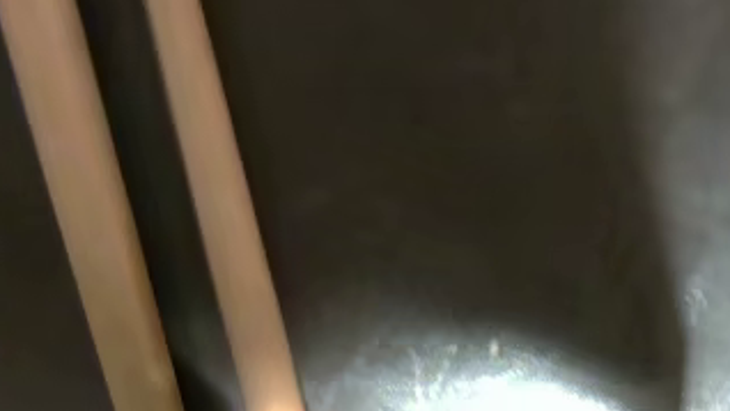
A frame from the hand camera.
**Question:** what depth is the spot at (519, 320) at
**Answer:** approximately 9.5 centimeters

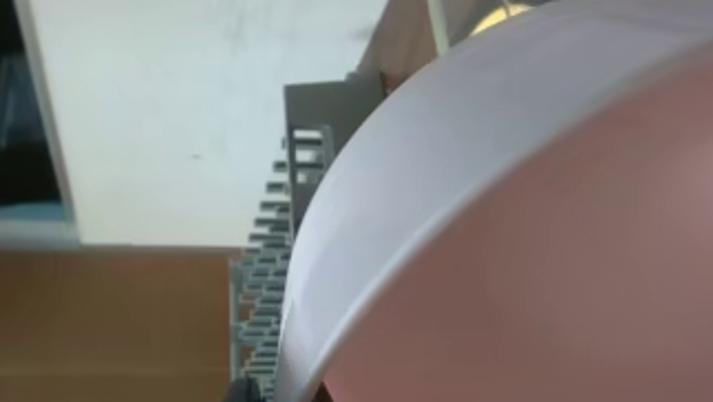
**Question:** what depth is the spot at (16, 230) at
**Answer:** approximately 119.3 centimeters

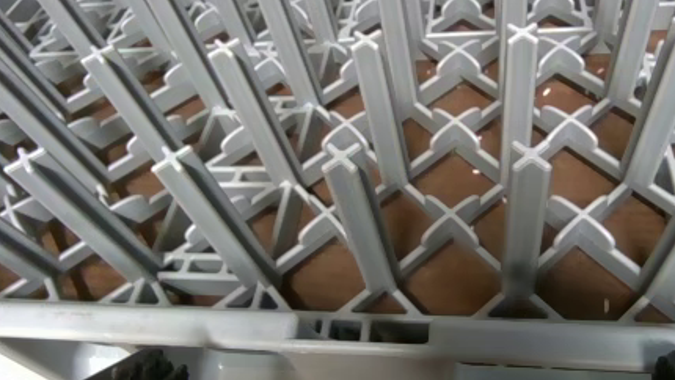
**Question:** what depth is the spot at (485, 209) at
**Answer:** approximately 21.9 centimeters

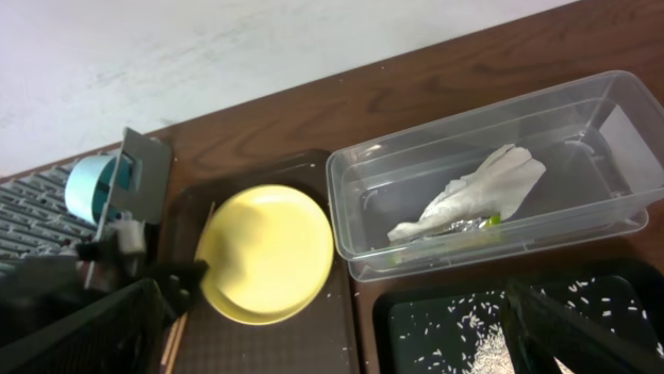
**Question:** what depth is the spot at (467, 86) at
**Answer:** approximately 50.4 centimeters

